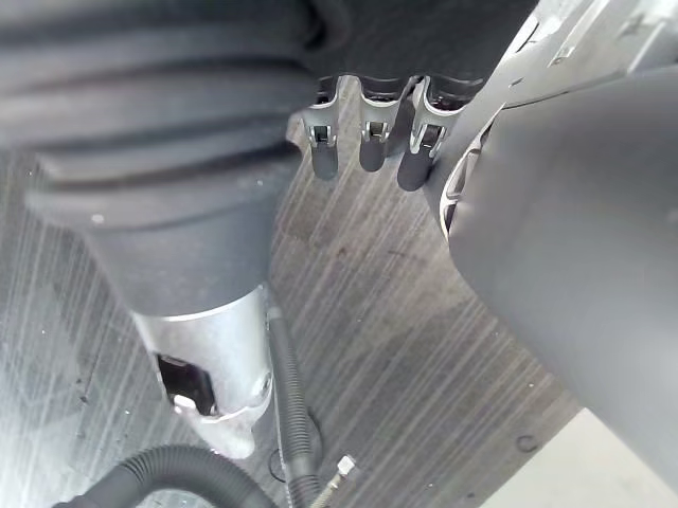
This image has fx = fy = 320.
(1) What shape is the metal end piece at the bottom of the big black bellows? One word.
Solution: Cylindrical
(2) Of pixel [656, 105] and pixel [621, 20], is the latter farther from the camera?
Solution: yep
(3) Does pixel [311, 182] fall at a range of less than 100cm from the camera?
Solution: yep
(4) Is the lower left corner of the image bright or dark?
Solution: Bright, a bit washed out
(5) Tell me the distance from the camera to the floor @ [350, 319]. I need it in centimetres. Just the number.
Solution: 69.4
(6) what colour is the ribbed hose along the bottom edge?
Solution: Dark grey
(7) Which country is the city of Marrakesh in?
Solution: Morocco
